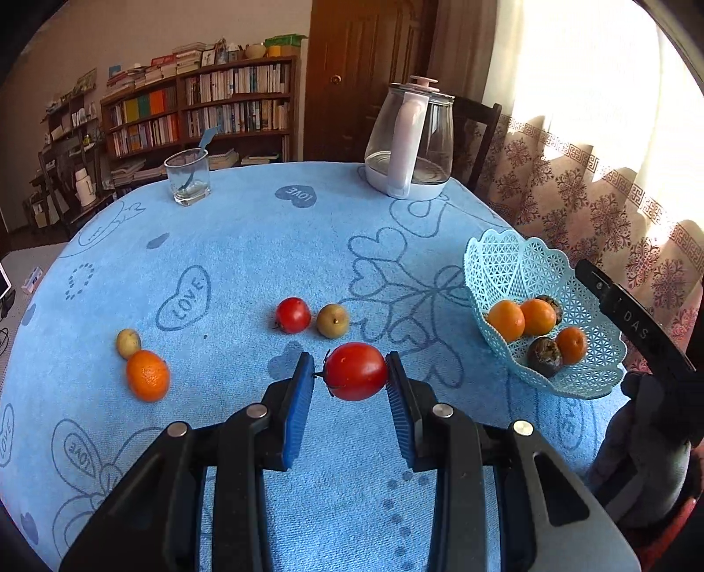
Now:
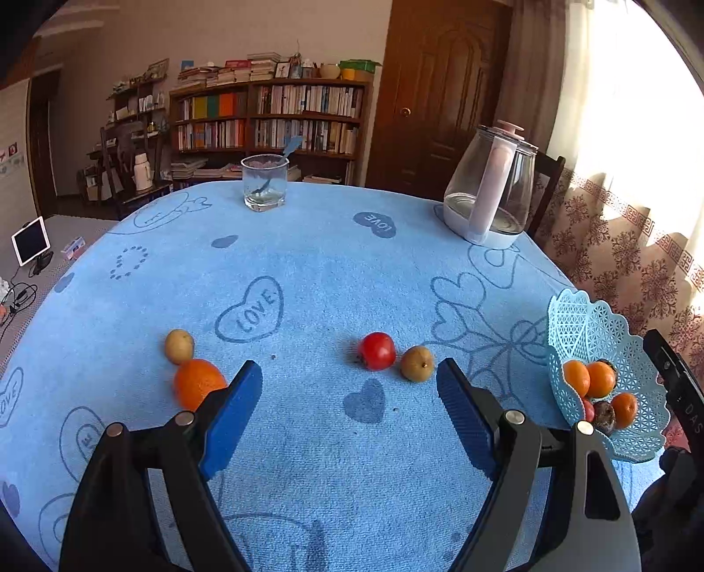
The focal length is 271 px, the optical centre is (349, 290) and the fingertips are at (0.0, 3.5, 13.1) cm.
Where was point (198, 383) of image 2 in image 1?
[144, 371]
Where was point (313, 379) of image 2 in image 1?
[241, 350]
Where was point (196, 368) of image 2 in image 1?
[142, 358]
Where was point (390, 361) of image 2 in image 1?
[305, 322]
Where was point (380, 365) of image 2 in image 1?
[297, 327]
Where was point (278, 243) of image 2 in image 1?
[204, 231]
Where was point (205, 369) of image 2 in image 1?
[148, 358]
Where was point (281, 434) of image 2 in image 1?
[218, 404]
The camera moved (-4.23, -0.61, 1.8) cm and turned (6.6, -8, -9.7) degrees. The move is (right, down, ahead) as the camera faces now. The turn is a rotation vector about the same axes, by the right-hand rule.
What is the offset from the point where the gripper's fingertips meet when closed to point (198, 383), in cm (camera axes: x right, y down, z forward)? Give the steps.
Match in image 1: (144, 371)
Lens distortion: too large to triangulate
Estimated depth ≈ 13.9 cm
Right of the camera ≈ -9.1 cm
Down from the camera ≈ 5.6 cm
From the fingertips = (right, down, depth) − fingertips = (-9.1, 5.6, 13.9) − (0.0, 3.5, 13.1) = (-9.1, 2.1, 0.8) cm
Between the fingers? no
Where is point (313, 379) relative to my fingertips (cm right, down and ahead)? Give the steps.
Match in image 1: (241, 350)
Lens distortion: too large to triangulate
Estimated depth ≈ 19.1 cm
Right of the camera ≈ -2.6 cm
Down from the camera ≈ 6.6 cm
From the fingertips = (right, down, depth) − fingertips = (-2.6, 6.6, 19.1) − (0.0, 3.5, 13.1) = (-2.6, 3.1, 6.0) cm
Between the fingers? no
